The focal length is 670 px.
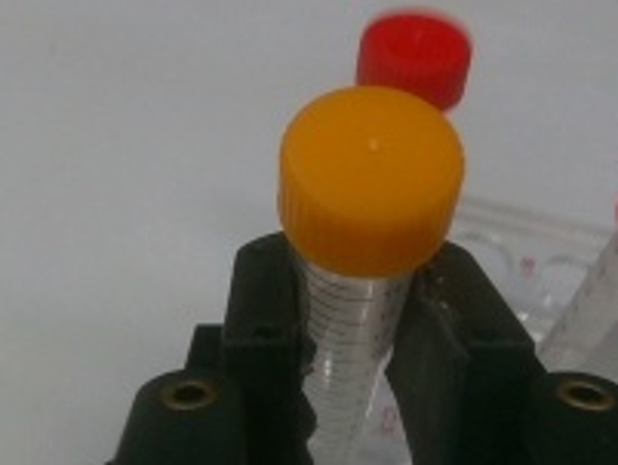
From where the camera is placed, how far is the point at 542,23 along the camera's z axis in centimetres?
35.5

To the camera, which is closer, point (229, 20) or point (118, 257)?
point (118, 257)

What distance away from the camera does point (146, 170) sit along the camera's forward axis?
0.273 m

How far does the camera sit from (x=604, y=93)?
12.62 inches

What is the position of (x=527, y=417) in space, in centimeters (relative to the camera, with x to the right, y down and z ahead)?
(2.3, 2.0, 7.2)

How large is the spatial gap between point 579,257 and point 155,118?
0.183m

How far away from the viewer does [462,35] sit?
12.4cm

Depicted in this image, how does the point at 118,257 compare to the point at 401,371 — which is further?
the point at 118,257

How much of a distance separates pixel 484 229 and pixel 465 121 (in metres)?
0.065

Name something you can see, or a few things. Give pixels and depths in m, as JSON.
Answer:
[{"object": "orange-capped tube", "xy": [370, 235], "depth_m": 0.060}]

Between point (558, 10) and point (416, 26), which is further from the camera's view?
point (558, 10)

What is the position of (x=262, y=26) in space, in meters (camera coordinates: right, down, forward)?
(-0.024, -0.104, 0.340)

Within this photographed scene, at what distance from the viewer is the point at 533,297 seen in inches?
9.54

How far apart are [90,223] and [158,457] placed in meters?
0.207

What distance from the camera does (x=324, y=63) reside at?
324mm

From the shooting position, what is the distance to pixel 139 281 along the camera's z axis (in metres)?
0.238

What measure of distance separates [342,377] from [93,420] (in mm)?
134

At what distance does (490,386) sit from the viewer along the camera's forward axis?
0.075 metres
